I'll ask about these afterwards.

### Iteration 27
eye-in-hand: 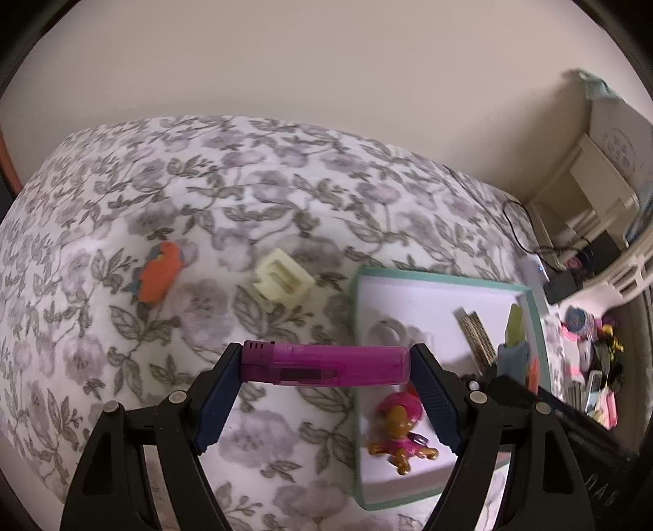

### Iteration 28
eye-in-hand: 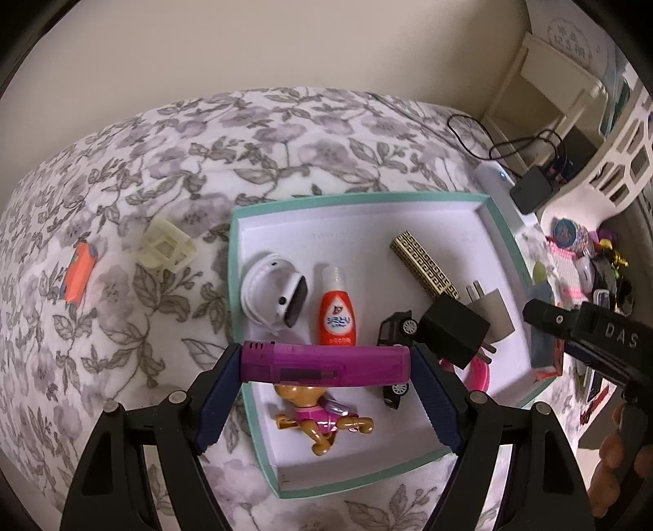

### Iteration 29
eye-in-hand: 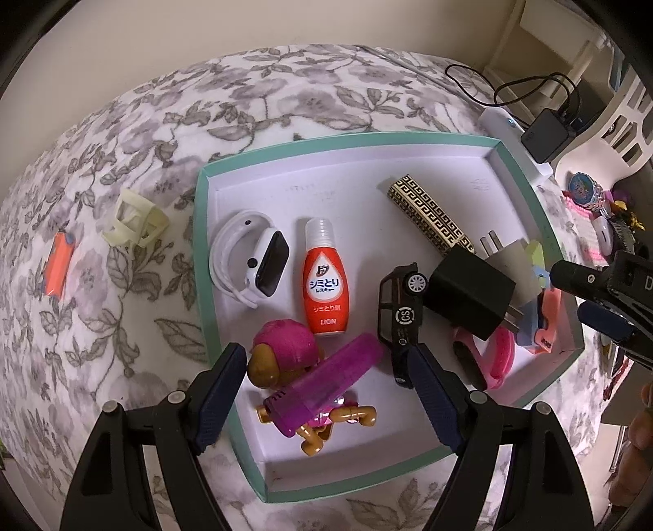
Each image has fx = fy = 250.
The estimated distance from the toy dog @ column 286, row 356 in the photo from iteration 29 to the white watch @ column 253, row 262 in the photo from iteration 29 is five centimetres.
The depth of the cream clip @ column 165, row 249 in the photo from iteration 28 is twenty centimetres.
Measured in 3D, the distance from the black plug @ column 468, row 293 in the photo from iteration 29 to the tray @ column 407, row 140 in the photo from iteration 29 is fourteen centimetres.
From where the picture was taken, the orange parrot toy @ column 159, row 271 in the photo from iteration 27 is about twenty-one centimetres away.
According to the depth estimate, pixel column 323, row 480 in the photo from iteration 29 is thirteen centimetres from the camera.
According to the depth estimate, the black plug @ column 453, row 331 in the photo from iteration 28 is sixteen centimetres from the camera.
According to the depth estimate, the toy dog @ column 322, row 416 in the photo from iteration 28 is fifteen centimetres from the camera.
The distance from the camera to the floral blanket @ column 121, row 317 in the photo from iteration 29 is fifteen centimetres.
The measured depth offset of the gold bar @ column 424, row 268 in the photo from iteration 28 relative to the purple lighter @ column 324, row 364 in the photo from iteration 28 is eleven centimetres.
